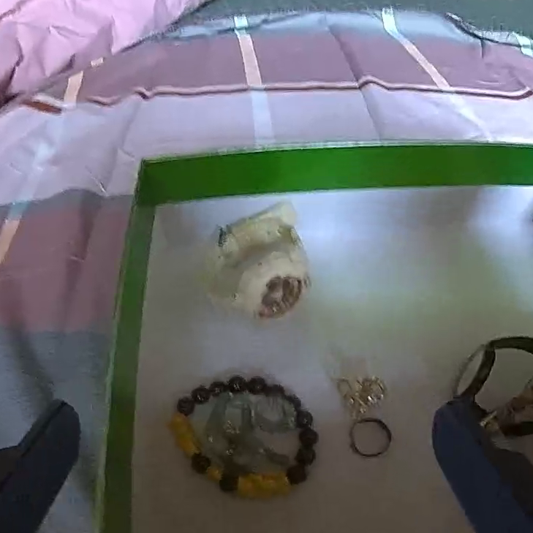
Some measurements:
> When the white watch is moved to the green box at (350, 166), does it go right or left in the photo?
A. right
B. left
A
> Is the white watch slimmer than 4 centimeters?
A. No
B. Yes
A
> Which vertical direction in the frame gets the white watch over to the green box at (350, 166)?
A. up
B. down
A
